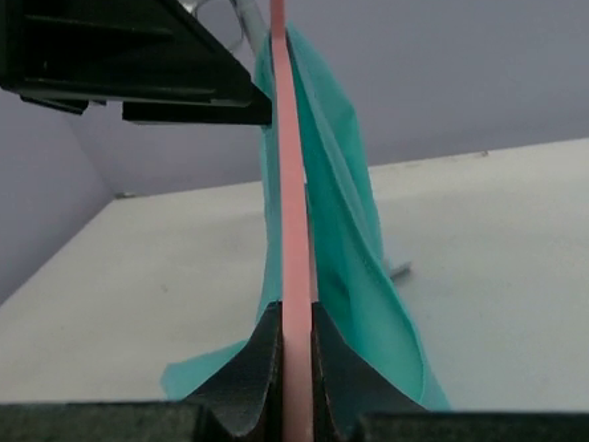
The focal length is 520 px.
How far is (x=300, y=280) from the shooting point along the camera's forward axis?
12.8 cm

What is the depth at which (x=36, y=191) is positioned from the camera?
0.89 meters

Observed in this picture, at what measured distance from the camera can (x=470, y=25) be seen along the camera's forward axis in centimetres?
60.2

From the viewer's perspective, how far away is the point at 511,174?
577 mm

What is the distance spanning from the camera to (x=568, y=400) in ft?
1.09

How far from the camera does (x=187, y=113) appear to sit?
0.888 feet

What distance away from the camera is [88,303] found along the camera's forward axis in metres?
0.68

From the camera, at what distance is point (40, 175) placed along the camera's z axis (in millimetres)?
896

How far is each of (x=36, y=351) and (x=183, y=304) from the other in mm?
197

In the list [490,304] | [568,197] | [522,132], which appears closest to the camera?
[490,304]

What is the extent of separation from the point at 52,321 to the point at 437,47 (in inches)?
23.25

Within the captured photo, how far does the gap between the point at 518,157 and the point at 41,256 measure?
0.75m

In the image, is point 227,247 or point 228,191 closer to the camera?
point 227,247

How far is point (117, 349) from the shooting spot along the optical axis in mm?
566

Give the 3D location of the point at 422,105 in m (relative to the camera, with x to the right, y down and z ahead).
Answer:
(0.166, -0.149, 0.678)

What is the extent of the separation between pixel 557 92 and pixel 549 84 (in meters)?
0.01

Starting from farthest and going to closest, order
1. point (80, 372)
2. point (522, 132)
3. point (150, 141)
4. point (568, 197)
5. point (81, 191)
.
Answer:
point (81, 191) → point (150, 141) → point (522, 132) → point (80, 372) → point (568, 197)

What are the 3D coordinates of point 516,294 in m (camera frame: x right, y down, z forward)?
(0.185, 0.061, 0.428)

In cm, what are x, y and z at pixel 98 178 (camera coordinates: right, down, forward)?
(-37.2, -8.0, 100.1)

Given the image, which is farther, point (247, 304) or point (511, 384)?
point (247, 304)

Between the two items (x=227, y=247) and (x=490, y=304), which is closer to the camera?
(x=490, y=304)

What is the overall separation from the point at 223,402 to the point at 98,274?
0.71m

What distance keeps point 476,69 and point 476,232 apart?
0.746ft
